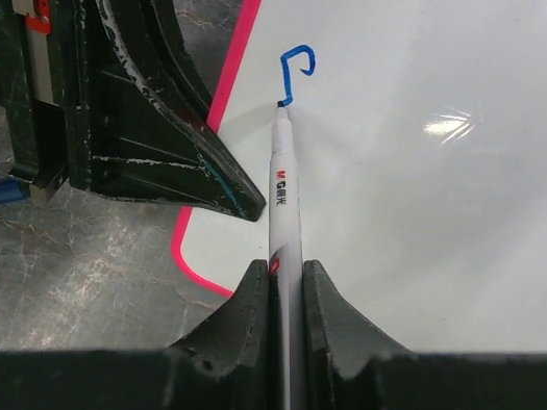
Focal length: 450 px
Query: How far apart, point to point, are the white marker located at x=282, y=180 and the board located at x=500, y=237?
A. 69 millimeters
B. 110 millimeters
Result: B
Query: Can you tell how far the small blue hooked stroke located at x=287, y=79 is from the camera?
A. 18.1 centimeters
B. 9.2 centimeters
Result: A
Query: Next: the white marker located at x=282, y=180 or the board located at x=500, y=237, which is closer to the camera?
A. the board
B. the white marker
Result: B
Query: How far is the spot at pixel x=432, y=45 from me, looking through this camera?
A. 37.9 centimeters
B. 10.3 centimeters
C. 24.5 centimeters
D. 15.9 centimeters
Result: D
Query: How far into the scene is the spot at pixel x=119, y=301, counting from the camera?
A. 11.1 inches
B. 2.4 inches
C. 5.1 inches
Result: A
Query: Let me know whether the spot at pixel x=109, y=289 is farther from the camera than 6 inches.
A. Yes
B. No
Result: A
